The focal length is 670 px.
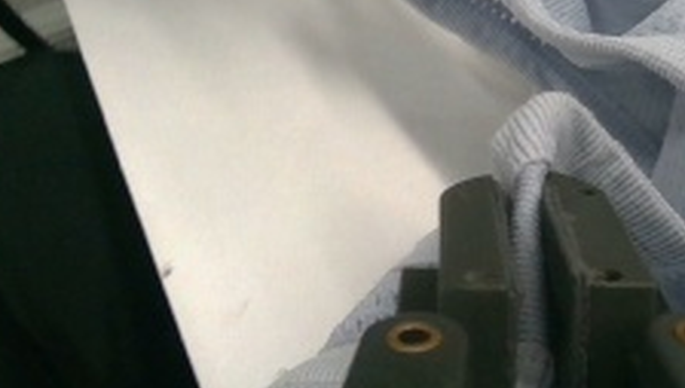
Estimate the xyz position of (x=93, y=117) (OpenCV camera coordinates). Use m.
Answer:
(-0.108, -0.034, 0.316)

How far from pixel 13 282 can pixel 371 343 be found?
25.2 cm

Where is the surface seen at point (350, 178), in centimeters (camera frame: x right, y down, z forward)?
(0.3, -0.5, 19.6)

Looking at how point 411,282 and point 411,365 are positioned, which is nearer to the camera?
point 411,365

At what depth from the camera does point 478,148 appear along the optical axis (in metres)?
0.20

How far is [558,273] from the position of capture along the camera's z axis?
3.32 inches

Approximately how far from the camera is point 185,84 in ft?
0.74

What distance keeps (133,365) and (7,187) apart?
0.09m

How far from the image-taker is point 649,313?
0.235 feet

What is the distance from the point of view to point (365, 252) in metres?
0.18

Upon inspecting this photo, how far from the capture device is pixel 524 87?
205 mm

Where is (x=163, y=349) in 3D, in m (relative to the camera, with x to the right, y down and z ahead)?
(-0.071, 0.064, 0.288)

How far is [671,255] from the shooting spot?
0.11 meters

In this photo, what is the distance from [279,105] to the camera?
0.704ft

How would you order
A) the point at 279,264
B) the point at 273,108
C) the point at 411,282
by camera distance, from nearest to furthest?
the point at 411,282, the point at 279,264, the point at 273,108

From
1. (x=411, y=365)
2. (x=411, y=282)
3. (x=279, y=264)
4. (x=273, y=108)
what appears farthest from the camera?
(x=273, y=108)

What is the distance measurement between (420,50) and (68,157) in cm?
16.7

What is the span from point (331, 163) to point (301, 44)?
0.169 feet

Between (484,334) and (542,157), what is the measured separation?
0.05m

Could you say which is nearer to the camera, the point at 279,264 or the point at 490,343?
the point at 490,343

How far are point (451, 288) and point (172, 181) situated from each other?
14.3 centimetres

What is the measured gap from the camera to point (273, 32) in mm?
233
